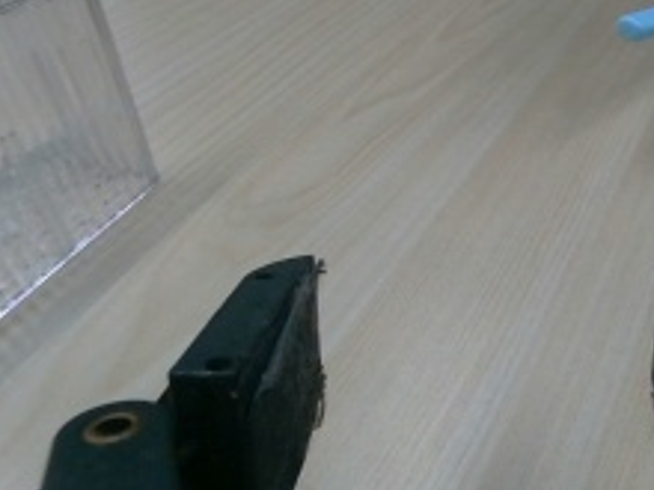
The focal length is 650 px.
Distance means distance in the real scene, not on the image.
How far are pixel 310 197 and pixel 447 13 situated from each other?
0.581 ft

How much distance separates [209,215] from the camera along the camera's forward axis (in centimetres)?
25.9

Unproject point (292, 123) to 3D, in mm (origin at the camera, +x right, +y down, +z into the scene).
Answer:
(-14, -55, 301)

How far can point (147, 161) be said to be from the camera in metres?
0.271

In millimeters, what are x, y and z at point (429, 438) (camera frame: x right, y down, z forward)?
(27, 52, 169)

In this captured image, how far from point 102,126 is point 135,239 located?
42 mm

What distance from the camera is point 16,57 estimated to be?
0.213 metres

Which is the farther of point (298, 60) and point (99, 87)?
point (298, 60)

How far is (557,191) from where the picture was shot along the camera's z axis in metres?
0.235

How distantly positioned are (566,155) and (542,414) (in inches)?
4.88

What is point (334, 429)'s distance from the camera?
17.7 centimetres

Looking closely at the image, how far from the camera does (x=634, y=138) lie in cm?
25.3

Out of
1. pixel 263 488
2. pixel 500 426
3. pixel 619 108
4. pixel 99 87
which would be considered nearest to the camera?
pixel 263 488

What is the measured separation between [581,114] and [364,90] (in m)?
0.104

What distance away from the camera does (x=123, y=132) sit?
25.6cm

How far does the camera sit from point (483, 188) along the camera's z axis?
0.798ft

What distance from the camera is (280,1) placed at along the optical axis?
1.351 ft

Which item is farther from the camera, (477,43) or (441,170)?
(477,43)

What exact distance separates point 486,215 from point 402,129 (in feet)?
0.228

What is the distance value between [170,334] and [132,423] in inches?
5.82

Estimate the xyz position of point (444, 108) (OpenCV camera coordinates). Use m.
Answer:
(0.054, -0.063, 0.292)

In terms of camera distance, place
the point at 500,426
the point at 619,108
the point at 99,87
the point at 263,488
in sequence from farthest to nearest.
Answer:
the point at 619,108, the point at 99,87, the point at 500,426, the point at 263,488
